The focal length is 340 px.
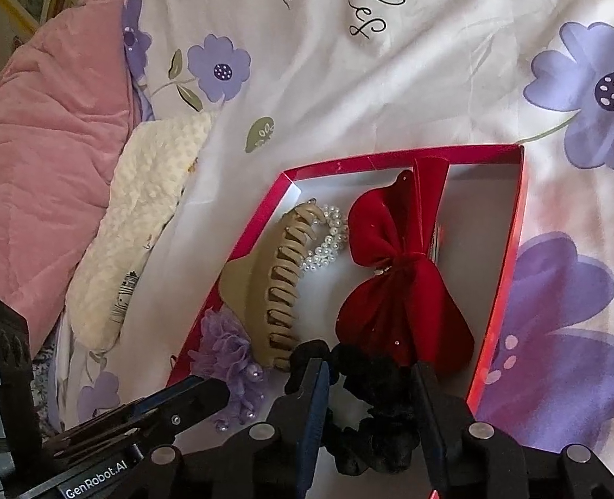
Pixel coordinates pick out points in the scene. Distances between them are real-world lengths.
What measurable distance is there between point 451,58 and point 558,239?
0.20m

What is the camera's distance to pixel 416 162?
0.610 ft

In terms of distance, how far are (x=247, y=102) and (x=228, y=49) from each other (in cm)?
11.3

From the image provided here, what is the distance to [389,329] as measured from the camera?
15.9 centimetres

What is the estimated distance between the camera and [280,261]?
222 millimetres

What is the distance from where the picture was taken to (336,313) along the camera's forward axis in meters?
0.21

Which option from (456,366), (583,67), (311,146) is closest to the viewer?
(456,366)

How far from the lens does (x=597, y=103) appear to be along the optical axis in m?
0.16

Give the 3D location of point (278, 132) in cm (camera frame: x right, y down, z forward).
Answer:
(-3.8, -14.1, 38.8)

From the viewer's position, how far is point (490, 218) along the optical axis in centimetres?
16.7

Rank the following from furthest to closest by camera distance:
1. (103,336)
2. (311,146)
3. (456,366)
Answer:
1. (103,336)
2. (311,146)
3. (456,366)

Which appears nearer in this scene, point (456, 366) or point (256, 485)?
point (256, 485)

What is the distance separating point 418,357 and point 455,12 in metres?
0.32

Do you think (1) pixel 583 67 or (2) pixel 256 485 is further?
(1) pixel 583 67

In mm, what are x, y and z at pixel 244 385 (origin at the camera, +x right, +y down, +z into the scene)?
(-40, 80, 188)

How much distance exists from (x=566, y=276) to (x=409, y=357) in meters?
0.09

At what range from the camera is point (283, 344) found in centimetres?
19.5

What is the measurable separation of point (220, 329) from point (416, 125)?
21.4cm

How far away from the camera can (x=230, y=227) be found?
1.185ft

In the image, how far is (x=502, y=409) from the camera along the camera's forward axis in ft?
0.38

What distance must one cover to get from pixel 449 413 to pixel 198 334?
21.2 centimetres

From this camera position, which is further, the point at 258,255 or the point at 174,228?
the point at 174,228

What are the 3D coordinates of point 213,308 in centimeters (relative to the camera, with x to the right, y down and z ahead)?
(-7.6, 4.5, 26.1)
